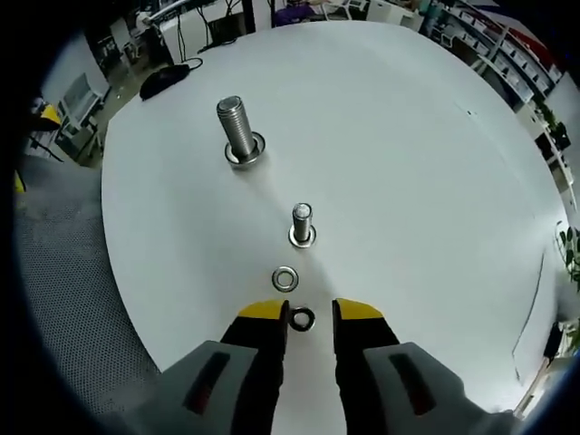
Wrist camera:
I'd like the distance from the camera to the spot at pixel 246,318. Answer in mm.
About 77 mm from the camera.
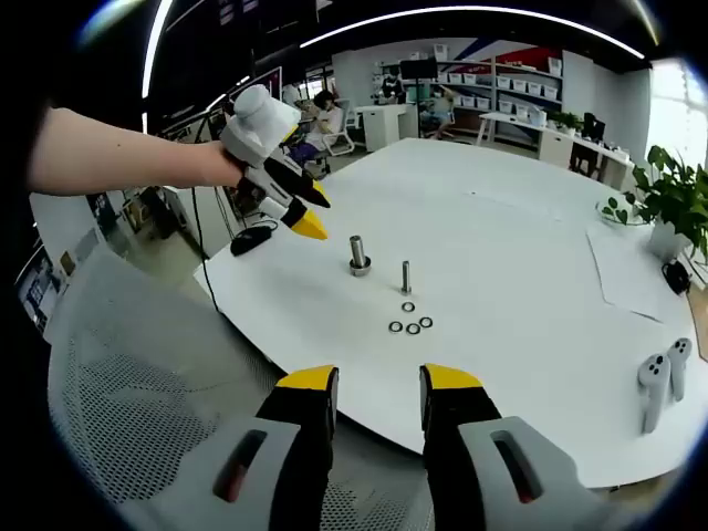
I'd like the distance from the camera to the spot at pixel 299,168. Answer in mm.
About 300 mm from the camera.
